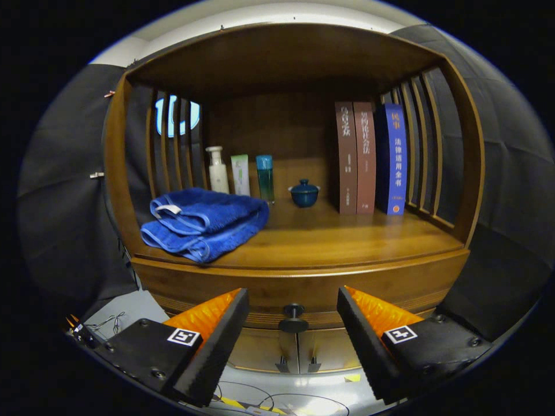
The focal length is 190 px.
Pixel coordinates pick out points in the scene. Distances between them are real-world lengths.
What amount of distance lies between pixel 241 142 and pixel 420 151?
0.459 m

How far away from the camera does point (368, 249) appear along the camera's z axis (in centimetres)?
22.2

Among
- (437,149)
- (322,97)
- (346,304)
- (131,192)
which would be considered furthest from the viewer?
(131,192)

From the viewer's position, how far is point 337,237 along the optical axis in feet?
0.882

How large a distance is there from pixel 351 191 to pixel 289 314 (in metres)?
0.281

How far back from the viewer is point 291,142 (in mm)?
498

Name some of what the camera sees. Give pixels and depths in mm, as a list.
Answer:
- countertop (324, 236): 275 mm
- folded blue towel (205, 222): 237 mm
- small lidded teapot (304, 193): 406 mm
- drawer knob (293, 316): 190 mm

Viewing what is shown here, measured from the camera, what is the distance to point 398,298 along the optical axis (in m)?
0.186

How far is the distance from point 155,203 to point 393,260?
0.381 meters

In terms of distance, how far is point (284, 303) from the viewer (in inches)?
8.06

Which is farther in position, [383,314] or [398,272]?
[398,272]

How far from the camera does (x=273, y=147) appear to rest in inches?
20.03

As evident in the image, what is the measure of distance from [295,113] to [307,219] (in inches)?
13.83

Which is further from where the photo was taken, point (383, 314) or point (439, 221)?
point (439, 221)

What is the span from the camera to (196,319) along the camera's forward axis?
85 mm

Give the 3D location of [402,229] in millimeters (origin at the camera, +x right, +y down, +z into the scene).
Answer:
(208, 39, 265)

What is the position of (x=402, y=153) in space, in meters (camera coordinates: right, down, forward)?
(0.239, -0.125, 0.298)

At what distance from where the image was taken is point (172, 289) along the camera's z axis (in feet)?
0.740
